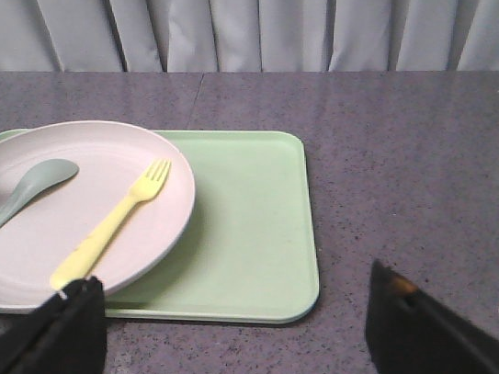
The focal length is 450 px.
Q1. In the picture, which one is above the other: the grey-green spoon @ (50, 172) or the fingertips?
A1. The grey-green spoon @ (50, 172)

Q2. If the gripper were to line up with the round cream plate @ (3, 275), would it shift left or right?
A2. Left

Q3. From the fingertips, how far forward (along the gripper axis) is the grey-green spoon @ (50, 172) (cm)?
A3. ~35.8 cm

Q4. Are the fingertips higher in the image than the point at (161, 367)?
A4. Yes

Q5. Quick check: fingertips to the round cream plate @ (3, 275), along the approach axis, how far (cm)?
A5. ~24.0 cm

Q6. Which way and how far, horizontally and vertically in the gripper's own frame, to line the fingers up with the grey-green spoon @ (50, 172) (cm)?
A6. Left by 19.1 cm, down by 8.7 cm

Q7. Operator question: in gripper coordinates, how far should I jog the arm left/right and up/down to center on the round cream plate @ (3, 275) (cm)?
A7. Left by 19.4 cm, down by 14.0 cm

